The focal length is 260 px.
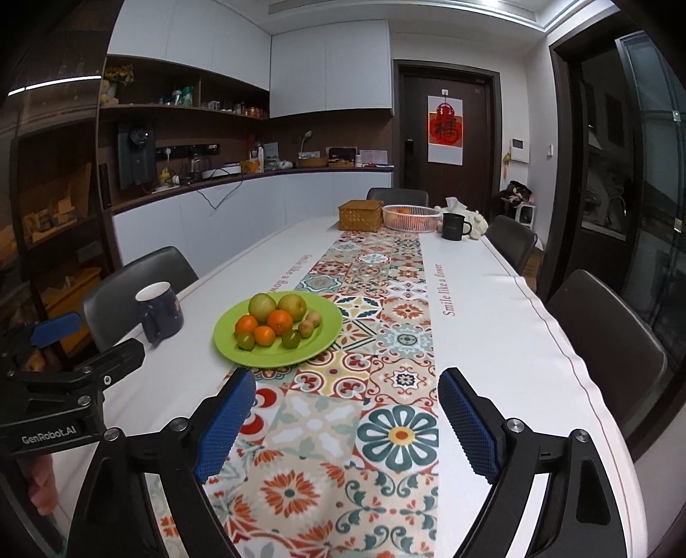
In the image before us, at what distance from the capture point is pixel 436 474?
0.696 feet

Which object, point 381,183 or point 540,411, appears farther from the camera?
point 381,183

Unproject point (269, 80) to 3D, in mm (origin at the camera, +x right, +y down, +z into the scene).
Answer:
(-660, -1840, 1642)

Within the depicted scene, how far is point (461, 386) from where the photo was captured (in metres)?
0.09

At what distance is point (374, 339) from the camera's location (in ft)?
1.38

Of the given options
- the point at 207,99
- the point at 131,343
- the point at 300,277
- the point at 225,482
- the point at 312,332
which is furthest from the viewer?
the point at 207,99

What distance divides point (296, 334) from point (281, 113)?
2142mm

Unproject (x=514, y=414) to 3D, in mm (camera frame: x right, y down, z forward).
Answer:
(215, 152, 264)

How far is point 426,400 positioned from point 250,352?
0.26 m

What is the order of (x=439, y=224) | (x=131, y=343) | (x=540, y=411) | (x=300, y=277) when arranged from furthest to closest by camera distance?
(x=439, y=224) → (x=300, y=277) → (x=540, y=411) → (x=131, y=343)

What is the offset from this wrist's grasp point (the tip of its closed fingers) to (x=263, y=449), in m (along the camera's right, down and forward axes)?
(-0.092, 0.131, 0.114)

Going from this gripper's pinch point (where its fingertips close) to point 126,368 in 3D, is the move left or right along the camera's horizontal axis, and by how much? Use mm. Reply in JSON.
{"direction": "left", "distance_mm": 129}

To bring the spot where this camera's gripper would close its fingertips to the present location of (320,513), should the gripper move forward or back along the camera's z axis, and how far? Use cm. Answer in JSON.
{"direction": "forward", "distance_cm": 5.2}

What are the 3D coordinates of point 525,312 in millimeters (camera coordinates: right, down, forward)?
(387, 36, 480)

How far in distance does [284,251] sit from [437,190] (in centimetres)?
196.8

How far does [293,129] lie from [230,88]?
756 mm

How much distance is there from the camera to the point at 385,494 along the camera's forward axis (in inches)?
7.81

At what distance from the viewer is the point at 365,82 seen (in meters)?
1.54

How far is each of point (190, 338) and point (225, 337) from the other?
0.09m

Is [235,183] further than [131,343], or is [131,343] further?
[235,183]

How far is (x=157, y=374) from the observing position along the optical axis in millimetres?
328

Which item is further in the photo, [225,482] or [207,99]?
[207,99]

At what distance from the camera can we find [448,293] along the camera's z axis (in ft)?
1.82

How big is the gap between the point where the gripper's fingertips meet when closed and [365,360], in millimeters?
256

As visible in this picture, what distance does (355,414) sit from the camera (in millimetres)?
290

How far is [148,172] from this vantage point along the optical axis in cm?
107.1

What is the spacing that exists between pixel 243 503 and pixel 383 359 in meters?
0.27
